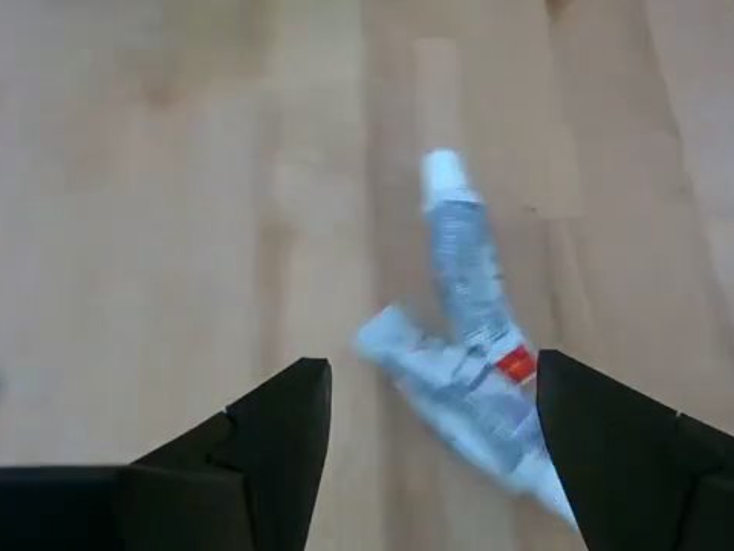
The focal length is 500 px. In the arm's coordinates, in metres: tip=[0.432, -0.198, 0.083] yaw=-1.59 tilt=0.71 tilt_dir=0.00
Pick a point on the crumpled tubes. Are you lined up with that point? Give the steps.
Crumpled tubes: at (467, 337)
Where the gripper would land if it went straight down: (418, 407)
Gap right in the image ≈ 0.018 m
Gap up in the image ≈ 0.025 m
Image right, in the arm's axes = (cos(yaw), sin(yaw)) = (cos(-1.59), sin(-1.59)) = (-0.019, -1.000)
Image up, in the arm's axes = (-sin(yaw), cos(yaw)) = (1.000, -0.019)
Move = gap right · image right + gap up · image up = 0.018 · (-0.019, -1.000) + 0.025 · (1.000, -0.019) = (0.025, -0.018) m
Goal = tip + move = (0.432, -0.198) + (0.025, -0.018) = (0.457, -0.216) m
Distance to move = √(0.025² + (-0.018)²) = 0.031 m
Lined up (within 0.02 m)? 0.031 ≥ 0.02, so no
